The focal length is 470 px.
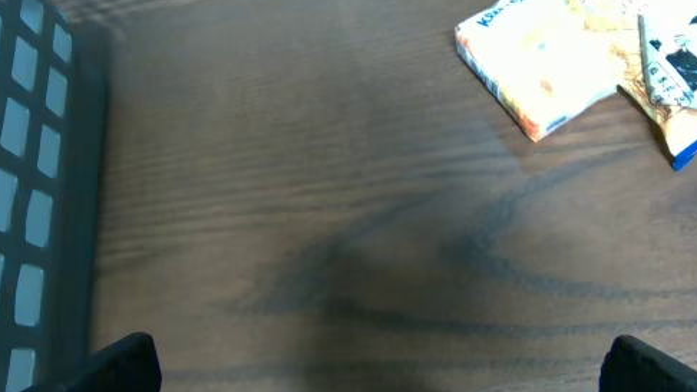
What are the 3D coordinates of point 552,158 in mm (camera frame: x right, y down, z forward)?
(105, -19, 232)

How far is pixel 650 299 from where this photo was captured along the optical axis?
200 mm

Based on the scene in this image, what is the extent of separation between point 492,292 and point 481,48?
0.405 feet

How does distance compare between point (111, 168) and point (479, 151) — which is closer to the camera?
point (479, 151)

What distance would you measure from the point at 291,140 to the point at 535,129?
0.435 ft

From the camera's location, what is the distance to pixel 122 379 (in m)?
0.09

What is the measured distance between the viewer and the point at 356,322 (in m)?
0.23

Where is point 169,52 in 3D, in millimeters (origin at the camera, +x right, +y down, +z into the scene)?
(-118, -95, 315)

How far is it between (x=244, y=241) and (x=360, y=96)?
0.10 meters

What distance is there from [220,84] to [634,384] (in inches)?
10.78

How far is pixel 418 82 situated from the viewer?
0.27 m

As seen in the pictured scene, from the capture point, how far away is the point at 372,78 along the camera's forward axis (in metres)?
0.27

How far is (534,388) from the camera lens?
199 mm

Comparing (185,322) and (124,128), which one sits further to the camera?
(124,128)

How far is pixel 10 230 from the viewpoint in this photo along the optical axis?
0.681ft

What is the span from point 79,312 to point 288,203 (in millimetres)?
123

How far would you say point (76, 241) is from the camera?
0.26m

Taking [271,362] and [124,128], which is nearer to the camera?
[271,362]

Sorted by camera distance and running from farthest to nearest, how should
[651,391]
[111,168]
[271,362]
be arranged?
1. [111,168]
2. [271,362]
3. [651,391]

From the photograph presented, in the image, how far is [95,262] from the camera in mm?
269

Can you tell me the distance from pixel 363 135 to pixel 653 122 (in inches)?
5.93

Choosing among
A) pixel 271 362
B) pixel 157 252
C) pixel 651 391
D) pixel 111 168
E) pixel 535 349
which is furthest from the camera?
pixel 111 168

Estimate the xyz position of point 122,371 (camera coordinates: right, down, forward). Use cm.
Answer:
(-4.1, 3.2, 8.7)
